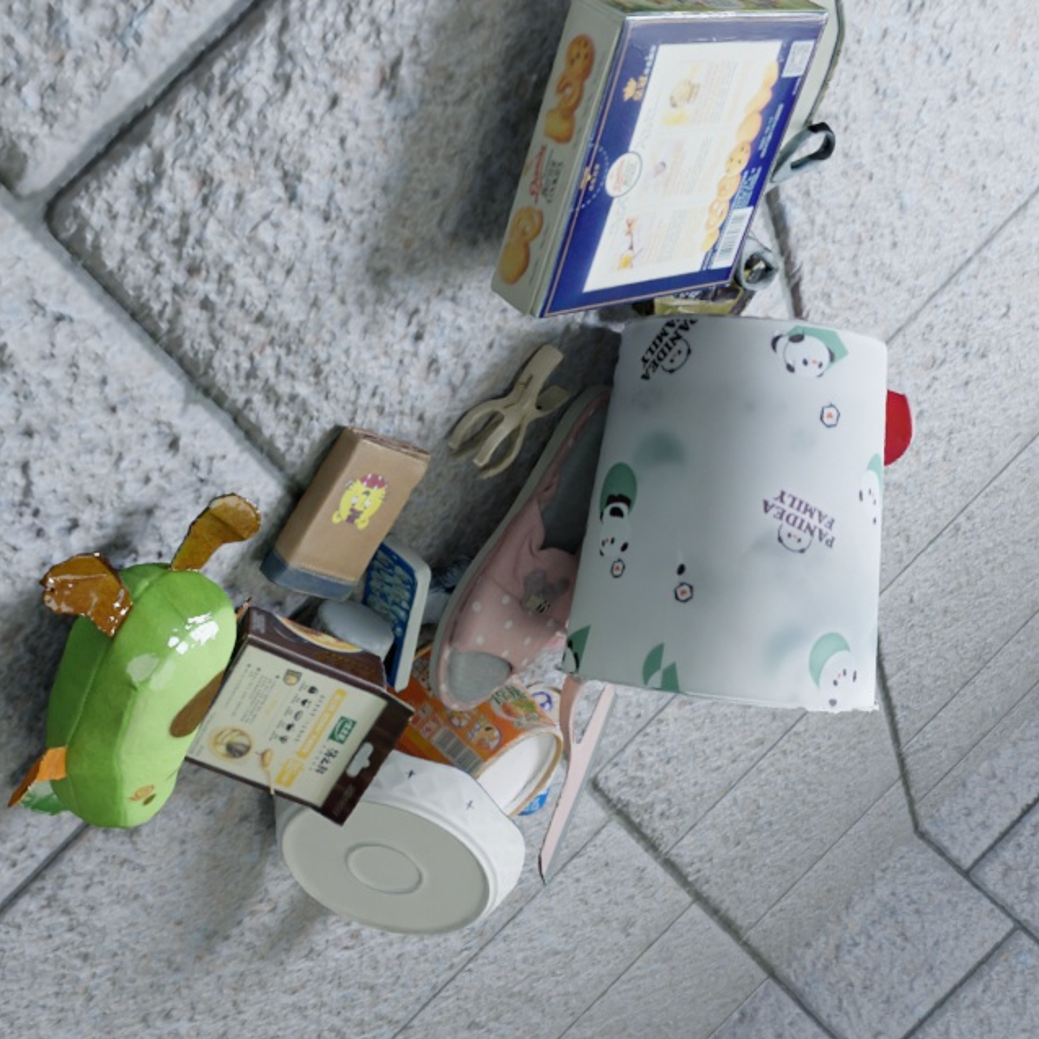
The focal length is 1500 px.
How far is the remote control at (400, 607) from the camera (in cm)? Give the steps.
Edges: (418, 557), (390, 687)
Physical size across the view ~ 9.7 cm
Size in pixels = sqrt((418 - 390)**2 + (687 - 557)**2) = 133 px
Distance = focal length * physical size / size in pixels = 1500 * 9.7 / 133 = 109.4 cm
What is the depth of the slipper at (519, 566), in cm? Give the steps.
Edges: (607, 398), (431, 688)
Physical size across the view ~ 25.4 cm
Size in pixels = sqrt((607 - 431)**2 + (688 - 398)**2) = 339 px
Distance = focal length * physical size / size in pixels = 1500 * 25.4 / 339 = 112.4 cm
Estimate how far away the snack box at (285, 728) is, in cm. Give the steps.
Edges: (222, 677), (395, 749)
Physical size across the view ~ 12.7 cm
Size in pixels = sqrt((395 - 222)**2 + (749 - 677)**2) = 187 px
Distance = focal length * physical size / size in pixels = 1500 * 12.7 / 187 = 101.9 cm
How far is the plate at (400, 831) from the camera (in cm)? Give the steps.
Edges: (276, 842), (524, 842)
Physical size across the view ~ 19.5 cm
Size in pixels = 524 - 276 = 248 px
Distance = focal length * physical size / size in pixels = 1500 * 19.5 / 248 = 117.9 cm
